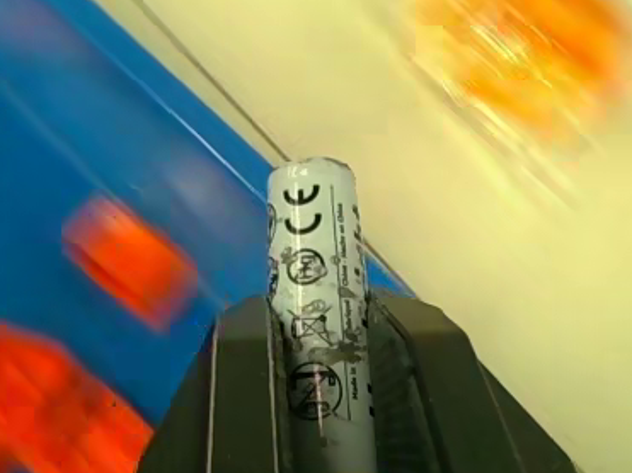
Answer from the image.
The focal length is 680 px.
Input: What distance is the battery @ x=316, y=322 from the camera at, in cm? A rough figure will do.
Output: 9 cm
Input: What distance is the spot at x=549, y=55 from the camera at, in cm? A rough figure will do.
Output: 30 cm
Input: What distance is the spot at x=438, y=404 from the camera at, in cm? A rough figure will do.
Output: 7 cm
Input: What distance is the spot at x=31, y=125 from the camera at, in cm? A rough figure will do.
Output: 21 cm
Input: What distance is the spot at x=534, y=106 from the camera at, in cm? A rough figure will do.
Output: 29 cm
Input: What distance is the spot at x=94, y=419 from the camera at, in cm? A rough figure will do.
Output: 17 cm
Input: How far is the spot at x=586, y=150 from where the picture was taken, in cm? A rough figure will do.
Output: 29 cm
